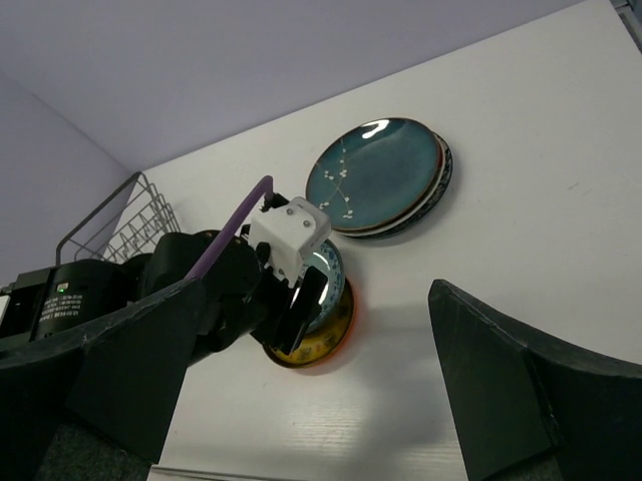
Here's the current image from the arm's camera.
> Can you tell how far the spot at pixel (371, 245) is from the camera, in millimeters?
About 578 millimeters
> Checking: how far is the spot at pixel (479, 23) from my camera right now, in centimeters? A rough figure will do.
About 69 centimeters
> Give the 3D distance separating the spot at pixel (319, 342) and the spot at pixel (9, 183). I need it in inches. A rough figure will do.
About 32 inches
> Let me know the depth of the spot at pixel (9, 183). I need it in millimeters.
About 849 millimeters
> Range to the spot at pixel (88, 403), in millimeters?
About 80 millimeters
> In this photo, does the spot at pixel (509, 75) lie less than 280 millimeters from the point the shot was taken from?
Nope
